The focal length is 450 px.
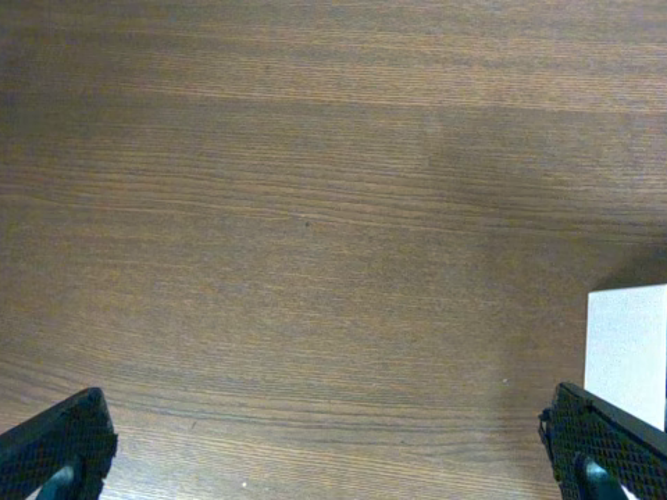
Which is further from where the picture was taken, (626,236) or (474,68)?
(474,68)

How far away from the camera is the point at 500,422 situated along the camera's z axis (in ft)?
1.087

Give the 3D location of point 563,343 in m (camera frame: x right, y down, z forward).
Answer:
(0.172, 0.070, 0.336)

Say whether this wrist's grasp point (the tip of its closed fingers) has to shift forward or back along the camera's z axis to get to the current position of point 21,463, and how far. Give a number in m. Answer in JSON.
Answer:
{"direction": "back", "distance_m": 0.027}

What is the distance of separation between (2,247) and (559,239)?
18.52 inches

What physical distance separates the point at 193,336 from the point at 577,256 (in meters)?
0.308

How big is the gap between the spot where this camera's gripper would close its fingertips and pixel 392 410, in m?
0.264

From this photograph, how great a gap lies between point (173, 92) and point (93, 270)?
171mm

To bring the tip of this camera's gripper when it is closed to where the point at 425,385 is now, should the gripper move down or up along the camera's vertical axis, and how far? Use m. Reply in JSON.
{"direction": "down", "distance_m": 0.069}

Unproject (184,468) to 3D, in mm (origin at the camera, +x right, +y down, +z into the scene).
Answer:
(-117, 171, 349)

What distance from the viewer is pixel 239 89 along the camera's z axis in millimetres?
396

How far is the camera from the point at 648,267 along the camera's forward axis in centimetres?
33.8

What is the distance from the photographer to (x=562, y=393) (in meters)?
0.090

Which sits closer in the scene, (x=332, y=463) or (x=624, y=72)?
(x=332, y=463)

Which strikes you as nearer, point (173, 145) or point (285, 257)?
point (285, 257)

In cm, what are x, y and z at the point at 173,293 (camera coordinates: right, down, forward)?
(-13.3, 3.6, 37.3)

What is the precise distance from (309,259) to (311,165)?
7.8cm

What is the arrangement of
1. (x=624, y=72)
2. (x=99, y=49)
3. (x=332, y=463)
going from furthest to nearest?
(x=99, y=49)
(x=624, y=72)
(x=332, y=463)

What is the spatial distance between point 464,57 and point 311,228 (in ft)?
0.635

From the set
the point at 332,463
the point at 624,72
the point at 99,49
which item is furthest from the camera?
the point at 99,49

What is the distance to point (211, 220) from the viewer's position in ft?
1.244

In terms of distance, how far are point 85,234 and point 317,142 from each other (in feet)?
0.708

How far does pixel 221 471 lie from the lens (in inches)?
13.63

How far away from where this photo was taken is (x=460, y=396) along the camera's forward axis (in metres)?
0.337

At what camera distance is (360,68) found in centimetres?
38.7

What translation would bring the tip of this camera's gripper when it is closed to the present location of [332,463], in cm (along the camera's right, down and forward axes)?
(0.0, 12.7, 24.4)

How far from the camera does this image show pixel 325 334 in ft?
1.164
